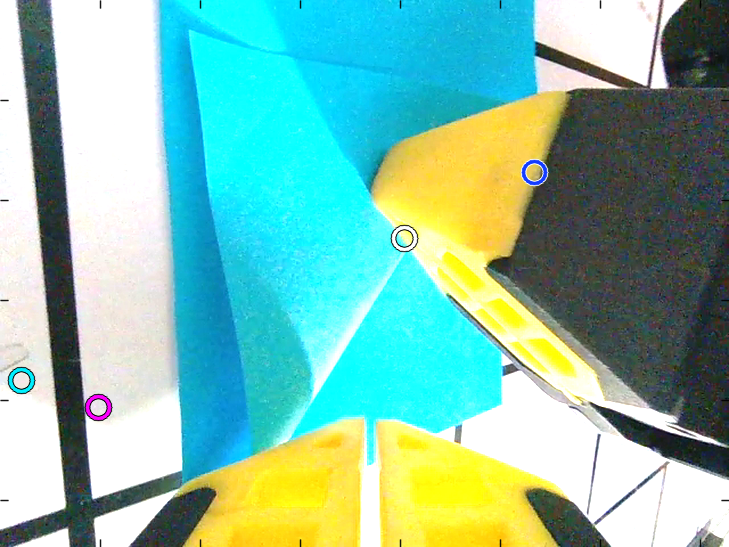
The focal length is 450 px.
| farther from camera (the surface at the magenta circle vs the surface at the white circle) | the surface at the white circle |
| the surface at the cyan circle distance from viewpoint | 7.0 cm |
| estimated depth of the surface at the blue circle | 7.5 cm |
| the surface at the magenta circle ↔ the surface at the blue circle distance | 8.5 cm |
